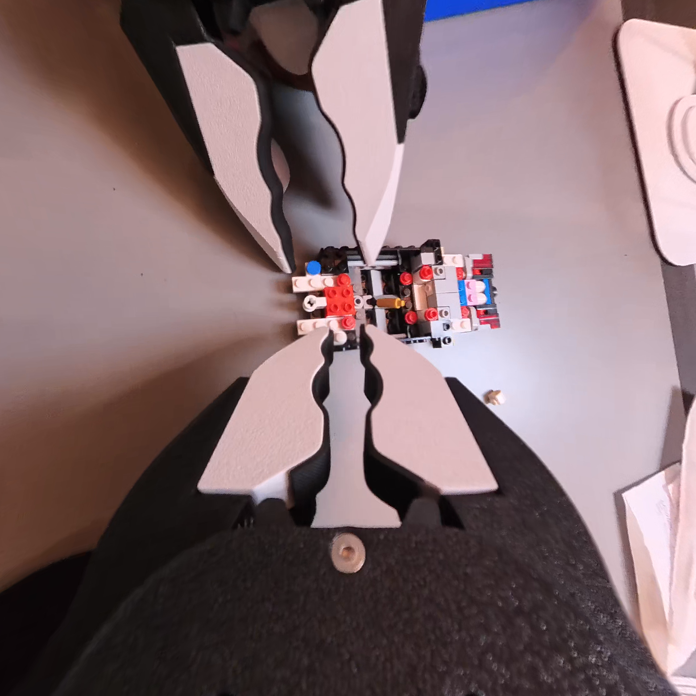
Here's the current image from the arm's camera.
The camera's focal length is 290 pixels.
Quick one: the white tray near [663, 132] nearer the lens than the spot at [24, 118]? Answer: no
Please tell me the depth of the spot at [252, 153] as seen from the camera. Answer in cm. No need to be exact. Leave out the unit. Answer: 12
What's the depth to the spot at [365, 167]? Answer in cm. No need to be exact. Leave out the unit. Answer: 12
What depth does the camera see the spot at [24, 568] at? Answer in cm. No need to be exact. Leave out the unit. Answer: 13
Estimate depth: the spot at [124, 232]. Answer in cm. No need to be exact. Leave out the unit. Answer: 15
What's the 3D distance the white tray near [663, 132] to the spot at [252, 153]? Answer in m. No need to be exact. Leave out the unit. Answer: 0.38
